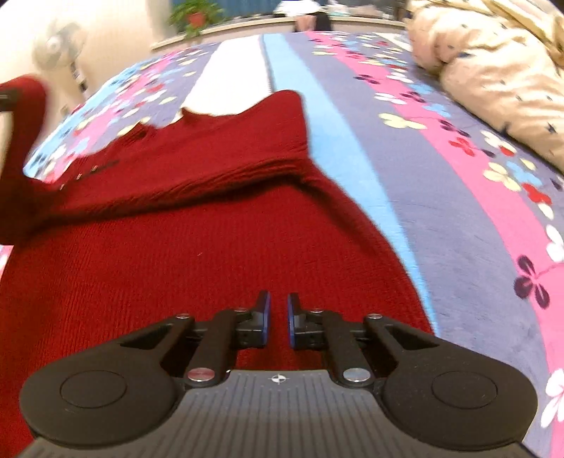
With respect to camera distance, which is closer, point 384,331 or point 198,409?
point 198,409

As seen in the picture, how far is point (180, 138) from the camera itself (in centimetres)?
35.0

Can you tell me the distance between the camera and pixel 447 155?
1.039ft

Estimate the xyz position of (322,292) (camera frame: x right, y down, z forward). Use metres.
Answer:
(0.032, 0.042, 0.190)

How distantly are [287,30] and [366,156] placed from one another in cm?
172.4

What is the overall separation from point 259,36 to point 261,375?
1.44 metres

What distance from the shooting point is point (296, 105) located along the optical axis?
0.32 meters

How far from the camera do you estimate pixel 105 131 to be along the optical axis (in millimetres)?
491

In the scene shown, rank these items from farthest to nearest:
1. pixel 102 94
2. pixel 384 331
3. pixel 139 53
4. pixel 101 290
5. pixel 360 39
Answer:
pixel 139 53
pixel 360 39
pixel 102 94
pixel 101 290
pixel 384 331

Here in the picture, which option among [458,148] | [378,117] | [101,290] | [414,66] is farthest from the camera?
[414,66]

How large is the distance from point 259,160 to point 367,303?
0.551ft

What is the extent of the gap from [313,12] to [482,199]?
185.6 cm

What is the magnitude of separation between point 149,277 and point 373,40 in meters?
1.31

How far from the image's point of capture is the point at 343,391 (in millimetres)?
51

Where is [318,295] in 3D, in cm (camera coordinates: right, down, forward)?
(2.9, 4.4, 18.8)

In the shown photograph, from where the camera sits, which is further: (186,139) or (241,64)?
(241,64)

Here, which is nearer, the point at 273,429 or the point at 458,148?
the point at 273,429

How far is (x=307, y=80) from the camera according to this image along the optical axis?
1.734ft

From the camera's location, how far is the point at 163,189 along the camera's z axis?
10.06 inches

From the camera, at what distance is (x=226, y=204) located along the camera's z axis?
25.6cm

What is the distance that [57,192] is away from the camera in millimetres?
296

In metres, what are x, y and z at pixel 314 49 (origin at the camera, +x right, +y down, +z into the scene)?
(0.128, -0.671, 0.777)

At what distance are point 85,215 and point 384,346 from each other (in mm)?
338
